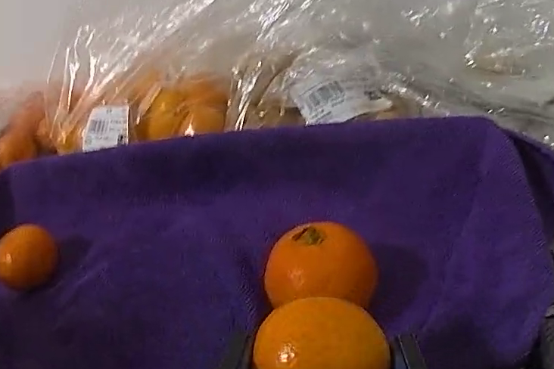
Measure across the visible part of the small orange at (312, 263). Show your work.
True size ~ 4.1 cm
Edges: (266, 263), (375, 263)
Size in the image = 375 - 266 = 109 px
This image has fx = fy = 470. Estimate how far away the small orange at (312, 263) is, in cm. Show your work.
Depth = focal length * true size / size in the image = 470 * 4.1 / 109 = 17.7 cm
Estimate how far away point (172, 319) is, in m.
0.198
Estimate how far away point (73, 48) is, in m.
0.335
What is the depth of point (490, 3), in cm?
26.4
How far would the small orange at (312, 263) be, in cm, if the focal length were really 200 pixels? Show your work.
Depth = focal length * true size / size in the image = 200 * 4.1 / 109 = 7.5 cm
